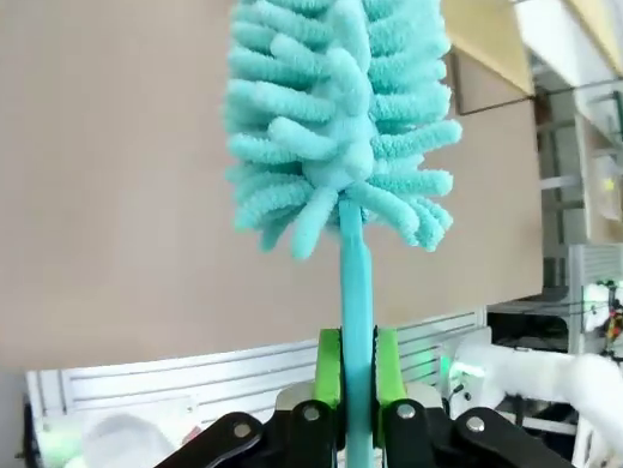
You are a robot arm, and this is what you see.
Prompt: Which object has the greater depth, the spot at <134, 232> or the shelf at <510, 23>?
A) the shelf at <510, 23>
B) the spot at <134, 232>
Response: A) the shelf at <510, 23>

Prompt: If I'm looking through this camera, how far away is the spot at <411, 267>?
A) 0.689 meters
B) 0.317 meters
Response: A) 0.689 meters

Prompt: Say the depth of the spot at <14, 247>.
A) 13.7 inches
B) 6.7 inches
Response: A) 13.7 inches

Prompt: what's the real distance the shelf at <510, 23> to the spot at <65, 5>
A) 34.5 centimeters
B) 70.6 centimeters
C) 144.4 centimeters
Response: B) 70.6 centimeters

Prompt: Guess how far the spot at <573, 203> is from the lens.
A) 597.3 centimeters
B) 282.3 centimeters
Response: B) 282.3 centimeters

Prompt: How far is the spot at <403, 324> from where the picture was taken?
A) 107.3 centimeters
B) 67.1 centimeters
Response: B) 67.1 centimeters

